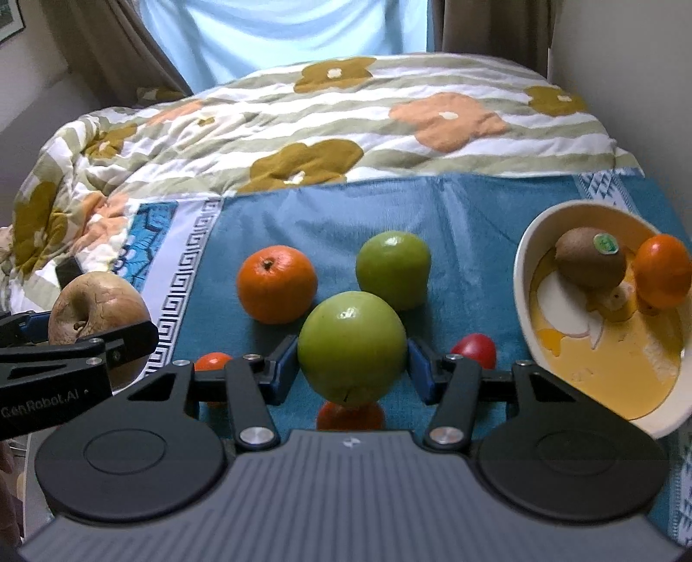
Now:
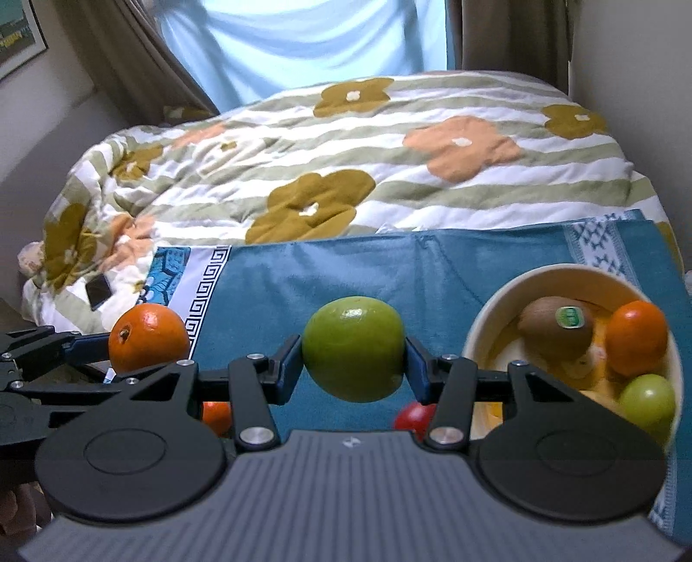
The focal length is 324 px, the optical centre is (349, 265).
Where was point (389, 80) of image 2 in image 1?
[372, 59]
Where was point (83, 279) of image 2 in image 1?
[53, 262]
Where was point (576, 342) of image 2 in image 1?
[614, 268]
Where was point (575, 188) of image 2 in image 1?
[564, 160]
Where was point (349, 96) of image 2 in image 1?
[330, 74]
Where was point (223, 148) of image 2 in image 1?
[200, 123]
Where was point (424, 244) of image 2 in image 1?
[441, 186]
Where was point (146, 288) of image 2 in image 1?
[126, 248]
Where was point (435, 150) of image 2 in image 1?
[422, 122]
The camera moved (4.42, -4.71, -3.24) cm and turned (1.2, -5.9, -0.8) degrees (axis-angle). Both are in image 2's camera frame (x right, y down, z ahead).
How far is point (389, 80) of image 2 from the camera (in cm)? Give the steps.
Same point in image 1: (372, 59)
Lens distortion: too large to triangulate
Depth by eye ≈ 98.2 cm
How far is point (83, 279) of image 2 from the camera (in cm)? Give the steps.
Same point in image 1: (53, 262)
Lens distortion: too large to triangulate
Depth by eye ≈ 71.7 cm
